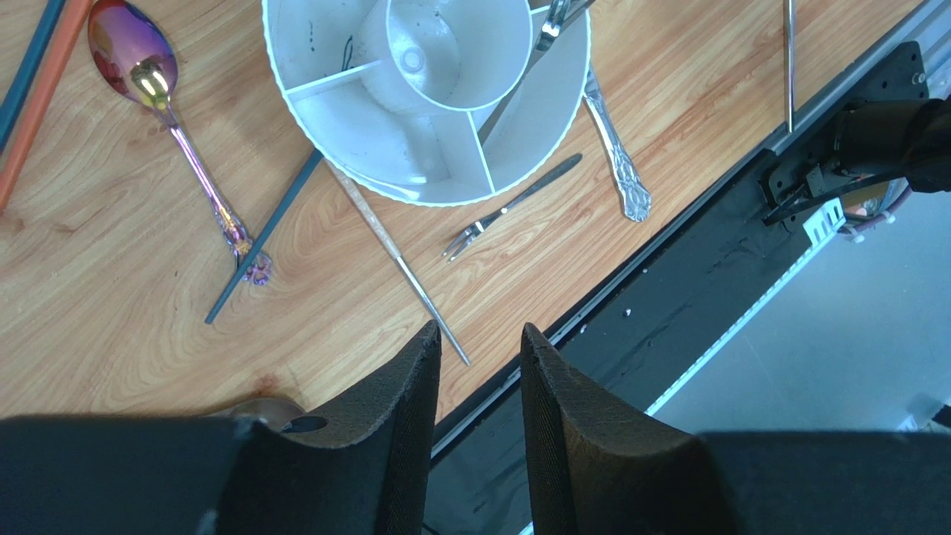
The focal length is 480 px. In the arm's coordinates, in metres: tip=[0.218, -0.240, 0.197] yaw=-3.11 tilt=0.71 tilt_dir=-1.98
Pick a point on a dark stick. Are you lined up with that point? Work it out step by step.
Dark stick: at (261, 239)
Where the gripper would land if lowered vertically: (384, 234)
Gap right in the picture ≈ -0.075 m
Gap up in the picture ≈ 0.002 m
Picture right, in the arm's axes = (cos(yaw), sin(yaw)) = (cos(-3.11), sin(-3.11)) = (-1.000, -0.032)
Picture up, in the arm's axes = (-sin(yaw), cos(yaw)) = (0.032, -1.000)
Move = gap right * picture right + gap up * picture up = -0.075 * (-1.000, -0.032) + 0.002 * (0.032, -1.000) = (0.075, 0.000) m
New position = tip + move = (0.218, -0.240) + (0.075, 0.000) = (0.293, -0.240) m
Distance to move = sqrt(0.075^2 + 0.000^2) = 0.075 m
Lined up (within 0.02 m)? 0.075 >= 0.02, so no
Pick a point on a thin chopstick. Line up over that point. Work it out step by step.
Thin chopstick: at (397, 263)
Where the gripper would land if lowered vertically: (384, 234)
Gap right in the picture ≈ 0.008 m
Gap up in the picture ≈ -0.020 m
Picture right, in the arm's axes = (cos(yaw), sin(yaw)) = (cos(-3.11), sin(-3.11)) = (-1.000, -0.032)
Picture up, in the arm's axes = (-sin(yaw), cos(yaw)) = (0.032, -1.000)
Move = gap right * picture right + gap up * picture up = 0.008 * (-1.000, -0.032) + (-0.020) * (0.032, -1.000) = (-0.009, 0.020) m
New position = tip + move = (0.218, -0.240) + (-0.009, 0.020) = (0.209, -0.220) m
Distance to move = sqrt((-0.009)^2 + 0.020^2) = 0.022 m
Lined up already (within 0.02 m)? 0.022 >= 0.02, so no
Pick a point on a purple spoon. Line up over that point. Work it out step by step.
Purple spoon: at (134, 62)
Where the gripper would land if lowered vertically: (384, 234)
Gap right in the picture ≈ -0.126 m
Gap up in the picture ≈ 0.098 m
Picture right, in the arm's axes = (cos(yaw), sin(yaw)) = (cos(-3.11), sin(-3.11)) = (-1.000, -0.032)
Picture up, in the arm's axes = (-sin(yaw), cos(yaw)) = (0.032, -1.000)
Move = gap right * picture right + gap up * picture up = -0.126 * (-1.000, -0.032) + 0.098 * (0.032, -1.000) = (0.129, -0.094) m
New position = tip + move = (0.218, -0.240) + (0.129, -0.094) = (0.347, -0.334) m
Distance to move = sqrt(0.129^2 + (-0.094)^2) = 0.160 m
Lined up already (within 0.02 m)? 0.160 >= 0.02, so no
